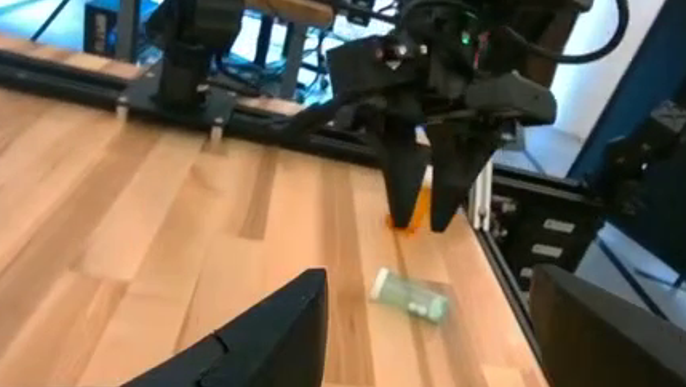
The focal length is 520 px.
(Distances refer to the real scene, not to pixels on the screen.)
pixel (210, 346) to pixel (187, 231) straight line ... 40.3 cm
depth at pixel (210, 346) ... 7.1 cm
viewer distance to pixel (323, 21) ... 182.3 cm
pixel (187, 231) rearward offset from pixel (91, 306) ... 10.2 cm
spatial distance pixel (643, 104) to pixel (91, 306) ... 312.5 cm
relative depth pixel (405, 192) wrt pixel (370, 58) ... 7.3 cm
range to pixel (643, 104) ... 279.7 cm
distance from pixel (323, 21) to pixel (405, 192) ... 155.3 cm
